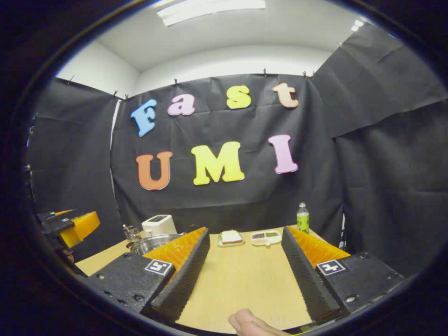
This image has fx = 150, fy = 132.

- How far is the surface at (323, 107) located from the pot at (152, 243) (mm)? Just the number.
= 1580
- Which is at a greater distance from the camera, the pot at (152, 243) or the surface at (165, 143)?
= surface at (165, 143)
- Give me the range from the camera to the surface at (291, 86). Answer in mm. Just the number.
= 1083
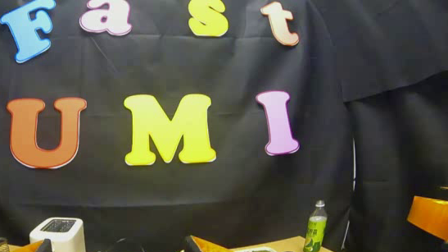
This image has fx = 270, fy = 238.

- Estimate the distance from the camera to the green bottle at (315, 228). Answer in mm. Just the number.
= 808
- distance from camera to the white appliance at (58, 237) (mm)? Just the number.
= 537
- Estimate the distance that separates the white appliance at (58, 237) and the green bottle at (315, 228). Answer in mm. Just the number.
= 809
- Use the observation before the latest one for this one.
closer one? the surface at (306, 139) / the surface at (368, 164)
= surface at (368, 164)
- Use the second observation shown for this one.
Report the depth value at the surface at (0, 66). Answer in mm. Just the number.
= 809
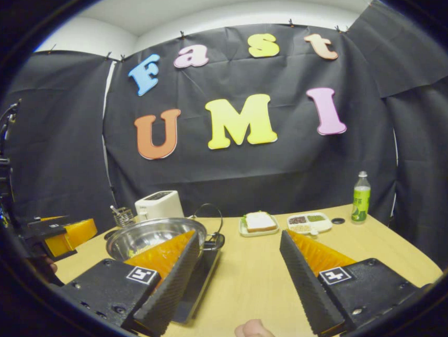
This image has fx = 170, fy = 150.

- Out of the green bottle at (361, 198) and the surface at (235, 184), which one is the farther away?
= surface at (235, 184)
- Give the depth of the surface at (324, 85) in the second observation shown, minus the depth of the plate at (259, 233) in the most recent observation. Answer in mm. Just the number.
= 836
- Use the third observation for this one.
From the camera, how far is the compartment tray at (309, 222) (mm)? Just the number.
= 541
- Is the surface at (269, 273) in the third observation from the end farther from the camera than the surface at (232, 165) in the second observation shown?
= No
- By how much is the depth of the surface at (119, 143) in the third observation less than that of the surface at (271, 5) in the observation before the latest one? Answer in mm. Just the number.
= 469
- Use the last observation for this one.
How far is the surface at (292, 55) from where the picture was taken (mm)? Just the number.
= 749
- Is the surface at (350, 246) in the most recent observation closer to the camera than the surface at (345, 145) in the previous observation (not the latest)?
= Yes
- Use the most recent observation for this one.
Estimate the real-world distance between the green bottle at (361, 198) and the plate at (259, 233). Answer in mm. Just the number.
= 389
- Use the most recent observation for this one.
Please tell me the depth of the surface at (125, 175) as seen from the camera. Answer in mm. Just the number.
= 974
